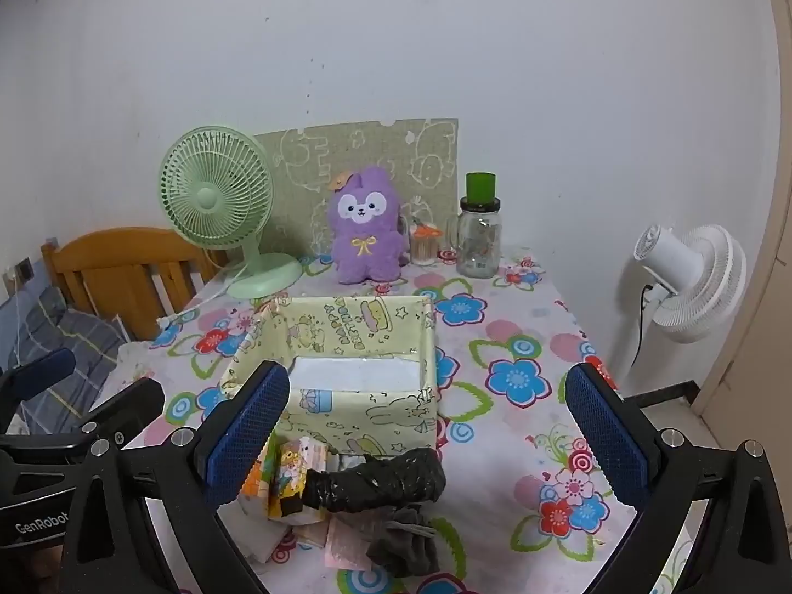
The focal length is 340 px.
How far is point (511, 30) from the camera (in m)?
0.54
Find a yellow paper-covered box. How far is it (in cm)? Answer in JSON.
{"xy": [357, 327], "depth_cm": 39.3}
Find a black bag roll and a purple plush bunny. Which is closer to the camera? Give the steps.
Black bag roll: pixel (408, 478), depth ≈ 23.6 cm
Purple plush bunny: pixel (363, 211), depth ≈ 59.9 cm
Comparison: 23.6 < 59.9
Closer: black bag roll
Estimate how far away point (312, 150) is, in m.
0.64
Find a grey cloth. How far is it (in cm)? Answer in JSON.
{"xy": [406, 550], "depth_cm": 17.2}
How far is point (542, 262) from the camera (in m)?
0.76
